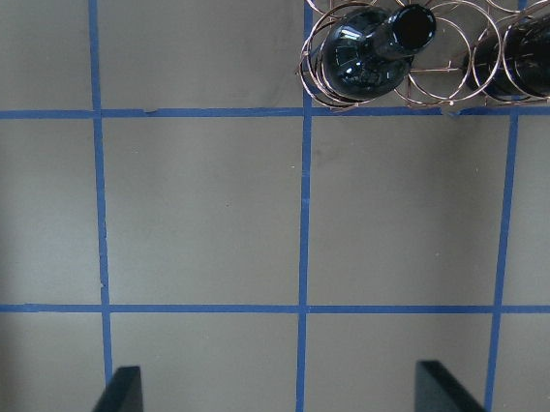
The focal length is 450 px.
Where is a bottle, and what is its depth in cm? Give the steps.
Position in the image: (370, 47)
Opposite edges: (377, 8), (380, 95)
Span in pixels = √((380 − 377)² + (95 − 8)²) = 87 px
Actual span ≈ 6.5 cm
Depth = focal length × actual span / span in pixels = 450 × 6.5 / 87 = 33.6 cm
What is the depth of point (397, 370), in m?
0.564
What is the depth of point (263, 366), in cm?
56.6
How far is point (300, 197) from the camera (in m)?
0.533
